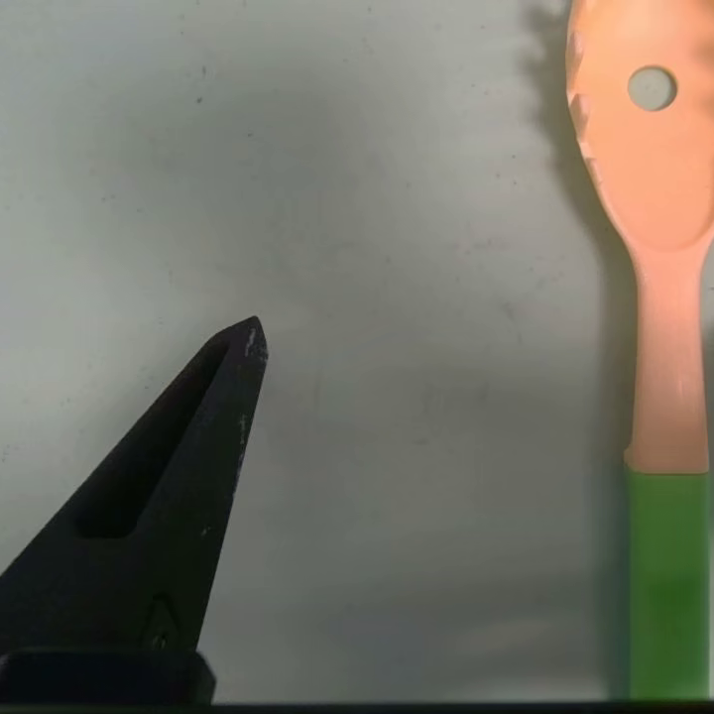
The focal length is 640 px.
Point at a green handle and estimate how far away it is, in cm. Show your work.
Position in the image: (667, 497)
Endpoints: (630, 584), (708, 584)
Apparent span = 708 - 630 = 78 px
Physical span ≈ 1.4 cm
Depth = focal length * physical span / apparent span = 640 * 1.4 / 78 = 11.5 cm
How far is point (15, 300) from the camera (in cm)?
14.1
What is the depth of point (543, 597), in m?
0.13
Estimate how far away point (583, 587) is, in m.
0.13
